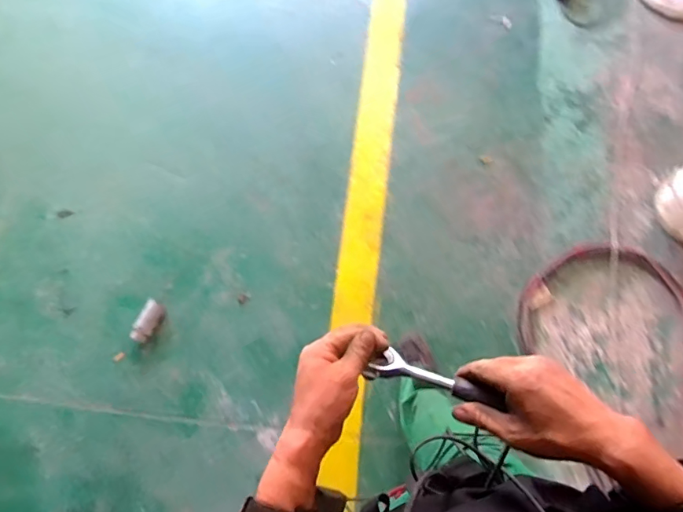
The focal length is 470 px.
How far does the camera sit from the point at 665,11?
176.7cm

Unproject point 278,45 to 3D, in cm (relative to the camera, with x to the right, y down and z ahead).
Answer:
(-23.5, -78.8, 175.2)

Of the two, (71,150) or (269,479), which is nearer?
(269,479)

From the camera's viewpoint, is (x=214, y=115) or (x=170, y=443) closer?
(x=170, y=443)

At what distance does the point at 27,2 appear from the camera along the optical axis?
6.005ft

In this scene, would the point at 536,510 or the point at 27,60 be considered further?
the point at 27,60

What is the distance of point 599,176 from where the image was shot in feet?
5.170

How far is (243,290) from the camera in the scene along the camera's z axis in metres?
1.500

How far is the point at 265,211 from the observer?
5.177 feet

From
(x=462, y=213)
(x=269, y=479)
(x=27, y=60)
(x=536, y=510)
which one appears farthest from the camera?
(x=27, y=60)

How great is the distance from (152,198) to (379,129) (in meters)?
0.820

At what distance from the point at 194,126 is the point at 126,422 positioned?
98.9cm

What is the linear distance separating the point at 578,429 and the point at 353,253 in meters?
1.156

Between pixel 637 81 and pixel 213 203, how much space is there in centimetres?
156.1

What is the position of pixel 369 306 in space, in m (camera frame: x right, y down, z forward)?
(0.086, 0.158, 1.464)

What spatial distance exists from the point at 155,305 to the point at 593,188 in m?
1.488

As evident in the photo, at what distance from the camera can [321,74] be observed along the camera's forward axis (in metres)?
1.758

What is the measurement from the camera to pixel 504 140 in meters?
1.616

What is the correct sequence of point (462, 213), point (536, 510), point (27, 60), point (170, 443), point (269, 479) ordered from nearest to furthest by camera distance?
point (269, 479), point (536, 510), point (170, 443), point (462, 213), point (27, 60)

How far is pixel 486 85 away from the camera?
174.5 centimetres

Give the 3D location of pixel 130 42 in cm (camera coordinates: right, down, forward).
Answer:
(-77.5, -78.8, 172.7)

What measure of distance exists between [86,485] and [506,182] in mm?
1582

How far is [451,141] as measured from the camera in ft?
5.371
